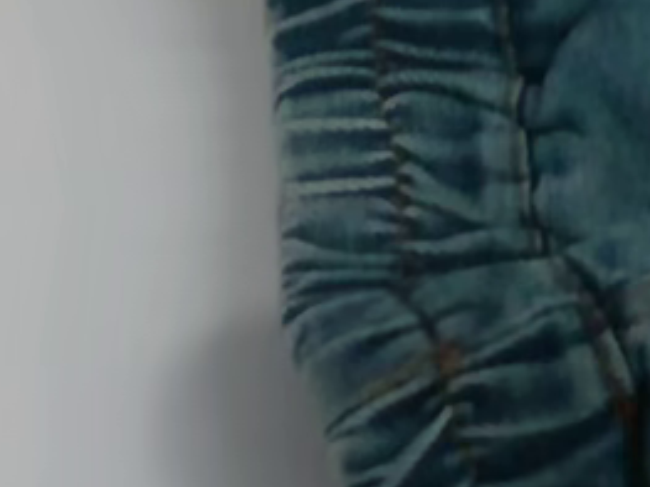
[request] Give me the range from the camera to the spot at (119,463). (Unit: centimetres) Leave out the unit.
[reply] 26.8
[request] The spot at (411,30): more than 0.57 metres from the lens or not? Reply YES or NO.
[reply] NO
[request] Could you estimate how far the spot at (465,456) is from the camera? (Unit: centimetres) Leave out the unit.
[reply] 25.4
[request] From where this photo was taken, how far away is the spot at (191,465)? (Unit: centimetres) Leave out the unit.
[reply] 26.7
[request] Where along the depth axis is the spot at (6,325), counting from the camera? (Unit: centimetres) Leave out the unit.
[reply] 27.9
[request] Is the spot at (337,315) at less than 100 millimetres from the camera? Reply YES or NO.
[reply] NO
